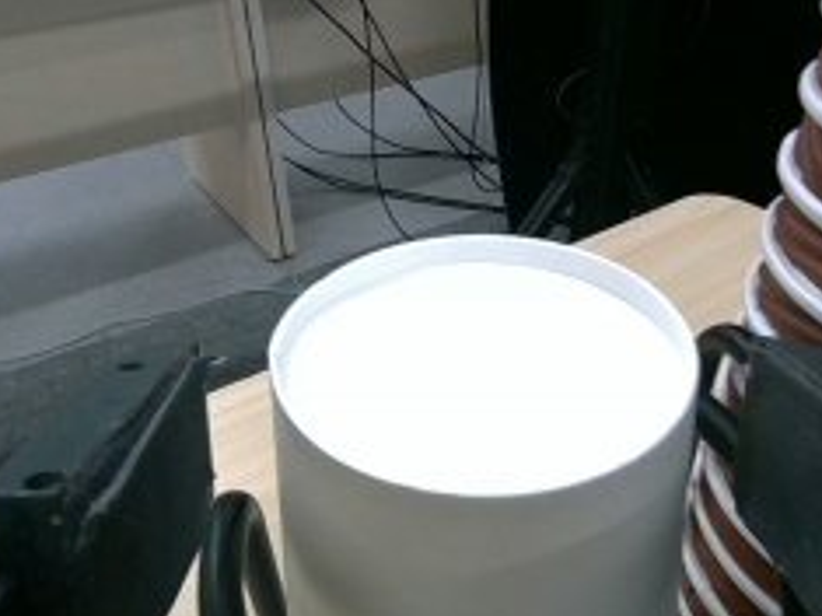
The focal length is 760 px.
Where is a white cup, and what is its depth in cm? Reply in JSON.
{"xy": [484, 372], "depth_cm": 9.2}
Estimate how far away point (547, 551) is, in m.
0.079
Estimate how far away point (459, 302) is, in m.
0.108
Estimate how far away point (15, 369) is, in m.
1.425
